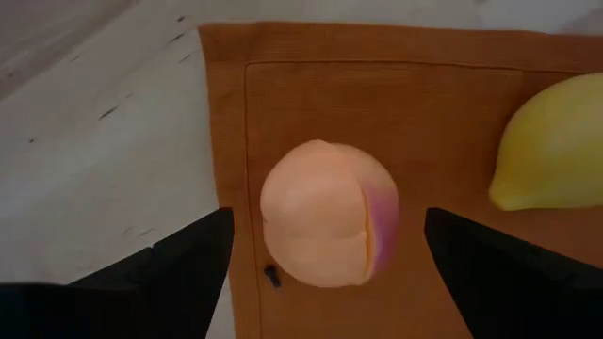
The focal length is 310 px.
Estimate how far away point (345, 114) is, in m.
0.122
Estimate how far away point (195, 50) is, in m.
0.119
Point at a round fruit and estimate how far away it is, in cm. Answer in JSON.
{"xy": [328, 226], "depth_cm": 9.3}
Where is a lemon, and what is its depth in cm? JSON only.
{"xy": [554, 146], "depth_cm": 9.8}
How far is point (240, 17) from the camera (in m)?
0.116
